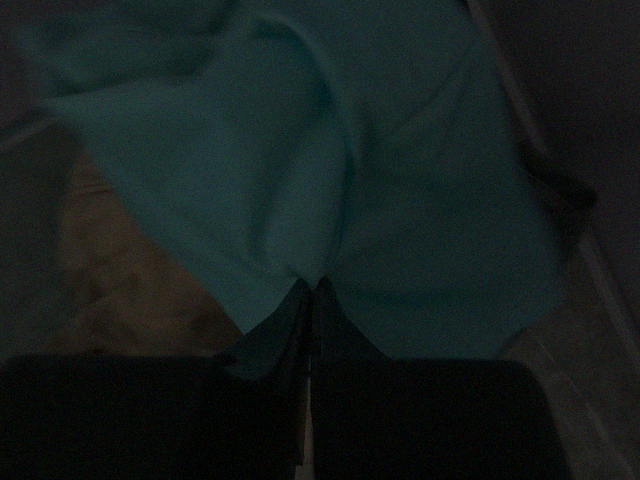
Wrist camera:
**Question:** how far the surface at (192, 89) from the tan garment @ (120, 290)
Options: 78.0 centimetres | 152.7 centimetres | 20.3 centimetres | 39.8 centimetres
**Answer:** 20.3 centimetres

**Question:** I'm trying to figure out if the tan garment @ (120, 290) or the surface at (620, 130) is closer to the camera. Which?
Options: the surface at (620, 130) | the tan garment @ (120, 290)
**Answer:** the surface at (620, 130)

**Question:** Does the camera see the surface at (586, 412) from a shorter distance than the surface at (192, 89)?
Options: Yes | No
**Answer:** No

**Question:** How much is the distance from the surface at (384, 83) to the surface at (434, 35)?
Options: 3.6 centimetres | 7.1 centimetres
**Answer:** 3.6 centimetres

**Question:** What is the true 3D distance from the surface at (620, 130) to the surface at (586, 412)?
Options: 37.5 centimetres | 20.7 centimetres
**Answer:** 20.7 centimetres

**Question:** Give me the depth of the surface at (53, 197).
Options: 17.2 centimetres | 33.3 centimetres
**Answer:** 33.3 centimetres

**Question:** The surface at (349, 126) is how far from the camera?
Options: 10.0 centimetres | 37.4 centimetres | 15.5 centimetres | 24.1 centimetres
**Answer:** 15.5 centimetres

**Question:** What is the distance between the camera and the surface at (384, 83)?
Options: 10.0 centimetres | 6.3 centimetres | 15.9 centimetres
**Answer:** 15.9 centimetres

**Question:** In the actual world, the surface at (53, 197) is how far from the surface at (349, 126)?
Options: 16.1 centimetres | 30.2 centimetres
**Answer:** 30.2 centimetres

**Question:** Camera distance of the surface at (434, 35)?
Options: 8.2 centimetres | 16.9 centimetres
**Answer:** 16.9 centimetres

